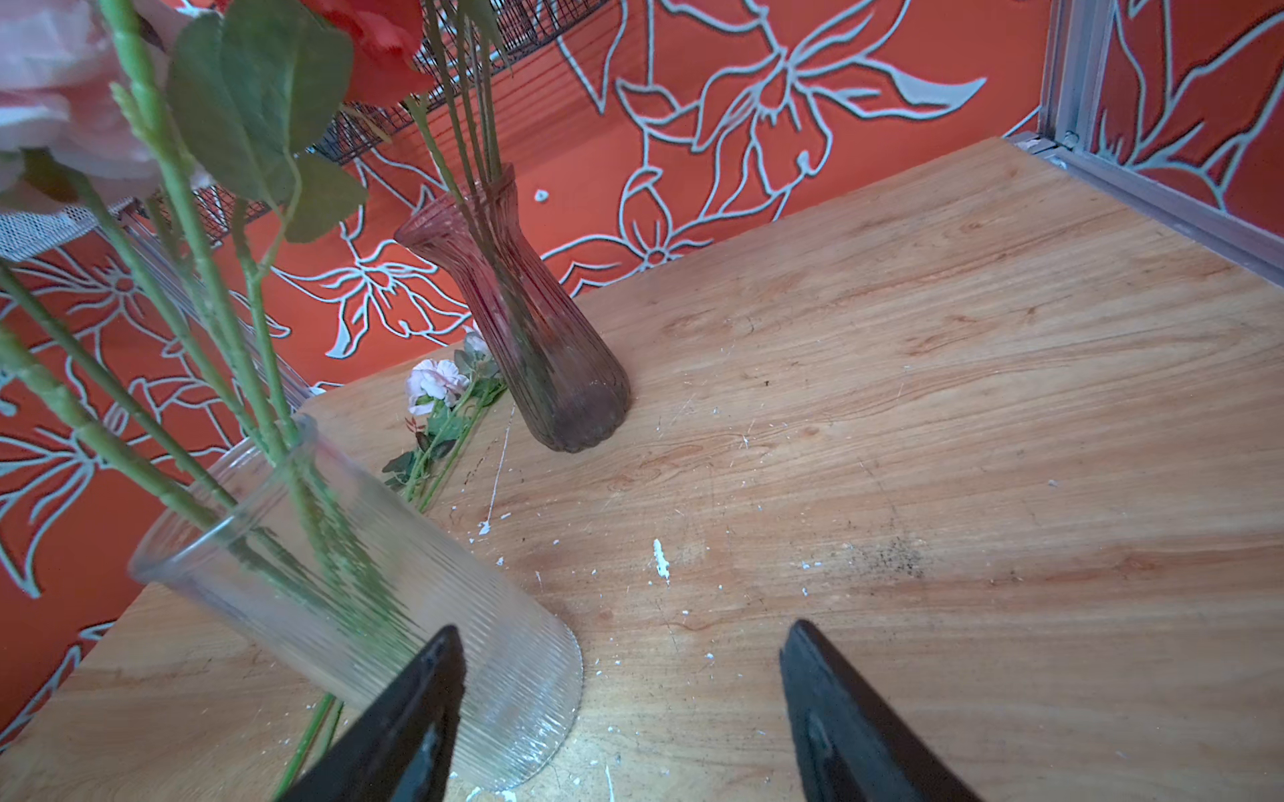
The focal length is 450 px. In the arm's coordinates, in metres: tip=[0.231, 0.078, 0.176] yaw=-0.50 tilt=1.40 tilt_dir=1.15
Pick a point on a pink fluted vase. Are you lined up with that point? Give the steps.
Pink fluted vase: pixel (529, 333)
Spot straight below the gripper: below the image
Offset right in the image ≈ -0.104 m
Offset up in the image ≈ 0.264 m
Image right, in the arm's axes = (cos(yaw), sin(yaw)) = (cos(-0.50), sin(-0.50)) = (0.878, -0.479)
Image up, in the arm's axes = (-sin(yaw), cos(yaw)) = (0.479, 0.878)
Move = offset right × image right + offset up × image up = -0.104 × (0.878, -0.479) + 0.264 × (0.479, 0.878) = (0.035, 0.282) m
Target = tip + move = (0.231, 0.078) + (0.035, 0.282) = (0.266, 0.360) m
Distance to move = √(0.035² + 0.282²) = 0.284 m
Lined up (within 0.02 m)? 0.284 ≥ 0.02, so no
